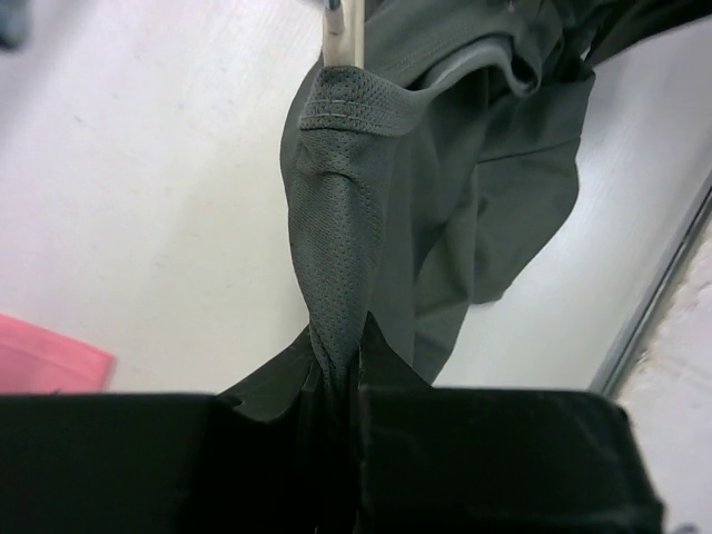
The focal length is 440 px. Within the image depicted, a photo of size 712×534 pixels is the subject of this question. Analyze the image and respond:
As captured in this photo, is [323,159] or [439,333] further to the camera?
[439,333]

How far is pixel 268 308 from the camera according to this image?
0.342 m

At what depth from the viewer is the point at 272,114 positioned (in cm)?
33.7

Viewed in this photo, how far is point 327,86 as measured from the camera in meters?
0.102

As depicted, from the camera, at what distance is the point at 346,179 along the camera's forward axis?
10.7 cm

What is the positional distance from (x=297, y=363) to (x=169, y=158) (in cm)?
29.9

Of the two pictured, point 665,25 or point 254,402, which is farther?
point 665,25

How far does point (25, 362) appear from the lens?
0.344 metres

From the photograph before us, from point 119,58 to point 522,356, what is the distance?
1.290ft

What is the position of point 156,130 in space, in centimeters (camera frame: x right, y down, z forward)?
(-15.9, -11.2, 33.9)

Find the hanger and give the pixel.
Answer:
[337, 31]

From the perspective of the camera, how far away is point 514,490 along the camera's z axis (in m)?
0.030

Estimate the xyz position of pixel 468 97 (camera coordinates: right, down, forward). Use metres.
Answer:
(0.073, -0.116, 0.286)

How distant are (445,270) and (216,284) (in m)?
0.177

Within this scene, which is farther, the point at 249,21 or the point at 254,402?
the point at 249,21

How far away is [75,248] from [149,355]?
10.4cm

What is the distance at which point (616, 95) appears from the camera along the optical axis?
33.2 cm

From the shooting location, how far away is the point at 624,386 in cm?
33.5
